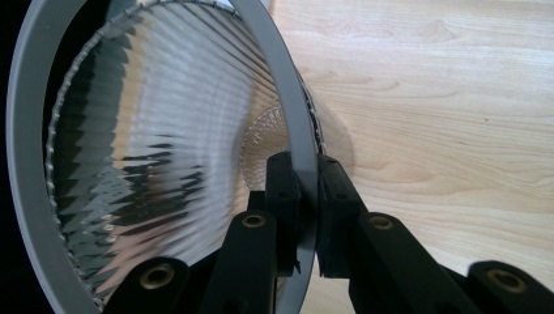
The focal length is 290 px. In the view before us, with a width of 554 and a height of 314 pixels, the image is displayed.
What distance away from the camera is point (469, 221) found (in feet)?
1.055

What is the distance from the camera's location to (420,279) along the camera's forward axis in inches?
2.13

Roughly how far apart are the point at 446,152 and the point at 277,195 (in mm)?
317

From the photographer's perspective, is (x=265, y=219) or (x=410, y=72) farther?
(x=410, y=72)

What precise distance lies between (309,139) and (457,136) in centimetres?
30.7

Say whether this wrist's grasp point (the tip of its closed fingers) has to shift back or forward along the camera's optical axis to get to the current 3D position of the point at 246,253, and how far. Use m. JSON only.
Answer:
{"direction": "back", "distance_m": 0.051}

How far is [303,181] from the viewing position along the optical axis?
0.300 ft

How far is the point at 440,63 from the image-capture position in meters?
0.328

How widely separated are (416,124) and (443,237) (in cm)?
13.6

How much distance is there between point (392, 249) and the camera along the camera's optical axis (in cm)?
6.2

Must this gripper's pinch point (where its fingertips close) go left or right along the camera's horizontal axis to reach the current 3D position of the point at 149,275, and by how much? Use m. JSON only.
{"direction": "left", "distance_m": 0.035}

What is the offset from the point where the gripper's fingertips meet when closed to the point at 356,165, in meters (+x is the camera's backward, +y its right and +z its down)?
(-0.255, 0.094, 0.005)

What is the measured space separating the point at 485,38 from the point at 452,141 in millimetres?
117

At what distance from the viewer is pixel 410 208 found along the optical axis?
13.56 inches

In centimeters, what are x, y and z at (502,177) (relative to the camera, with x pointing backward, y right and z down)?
(-30.9, 24.8, 2.3)

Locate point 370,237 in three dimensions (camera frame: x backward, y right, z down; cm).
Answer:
(-6.7, 2.2, 1.9)

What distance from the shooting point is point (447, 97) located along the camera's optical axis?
32.6 centimetres

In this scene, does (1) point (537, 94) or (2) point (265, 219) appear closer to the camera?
(2) point (265, 219)

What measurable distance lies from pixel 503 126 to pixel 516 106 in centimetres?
2.3

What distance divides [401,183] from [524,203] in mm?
122

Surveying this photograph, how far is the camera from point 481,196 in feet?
1.039

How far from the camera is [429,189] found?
0.336 metres

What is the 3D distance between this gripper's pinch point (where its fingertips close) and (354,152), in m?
0.272

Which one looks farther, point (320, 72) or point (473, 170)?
point (320, 72)

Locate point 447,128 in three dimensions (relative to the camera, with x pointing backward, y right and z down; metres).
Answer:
(-0.327, 0.199, -0.032)
